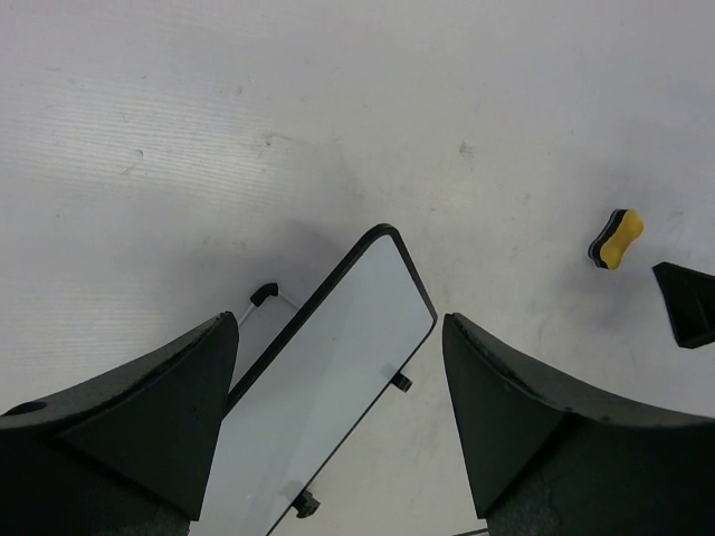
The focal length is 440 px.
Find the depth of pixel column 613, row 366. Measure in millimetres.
577 millimetres from the camera.
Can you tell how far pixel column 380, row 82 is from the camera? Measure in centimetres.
Somewhere near 38.5 centimetres.
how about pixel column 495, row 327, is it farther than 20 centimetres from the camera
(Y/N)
Y
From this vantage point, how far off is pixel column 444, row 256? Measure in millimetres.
It's 444 millimetres away.
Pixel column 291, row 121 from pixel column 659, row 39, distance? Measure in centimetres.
I get 44.9 centimetres.
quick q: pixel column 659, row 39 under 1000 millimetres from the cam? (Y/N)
Y
